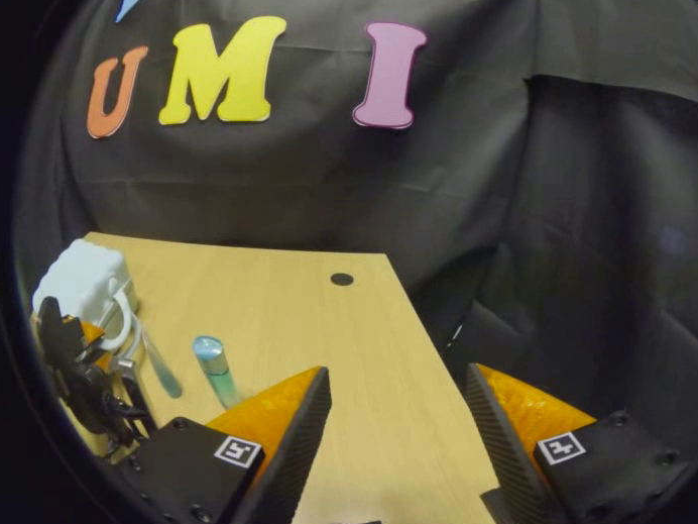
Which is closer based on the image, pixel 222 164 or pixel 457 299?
pixel 222 164

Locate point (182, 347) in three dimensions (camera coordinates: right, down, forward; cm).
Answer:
(-28.9, 16.4, 49.8)

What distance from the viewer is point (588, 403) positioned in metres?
0.653

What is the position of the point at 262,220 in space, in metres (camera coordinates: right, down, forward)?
(-0.230, -0.123, 0.856)

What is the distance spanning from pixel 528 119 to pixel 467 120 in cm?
22.8

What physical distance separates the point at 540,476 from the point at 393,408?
1.388ft

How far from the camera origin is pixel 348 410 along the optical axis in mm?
433

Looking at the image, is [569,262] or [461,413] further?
[569,262]

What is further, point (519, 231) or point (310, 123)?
point (519, 231)

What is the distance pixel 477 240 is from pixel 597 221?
1.314ft

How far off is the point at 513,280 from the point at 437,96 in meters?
0.675

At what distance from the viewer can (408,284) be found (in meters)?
1.033

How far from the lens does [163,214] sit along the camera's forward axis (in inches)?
31.82

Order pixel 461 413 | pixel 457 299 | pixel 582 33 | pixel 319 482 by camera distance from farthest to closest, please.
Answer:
pixel 457 299 > pixel 582 33 > pixel 461 413 > pixel 319 482

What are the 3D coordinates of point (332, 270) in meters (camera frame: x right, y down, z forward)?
(-0.041, 0.022, 0.824)

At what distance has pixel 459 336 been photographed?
118.2 centimetres

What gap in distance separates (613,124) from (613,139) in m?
0.047

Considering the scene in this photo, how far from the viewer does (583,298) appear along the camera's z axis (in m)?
0.718

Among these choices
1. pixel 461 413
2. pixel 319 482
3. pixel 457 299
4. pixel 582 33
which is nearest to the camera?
pixel 319 482

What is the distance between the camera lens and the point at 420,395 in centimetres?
46.9

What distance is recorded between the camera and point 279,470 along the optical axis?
75mm

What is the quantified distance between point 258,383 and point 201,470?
0.434 metres

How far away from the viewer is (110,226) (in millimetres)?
789
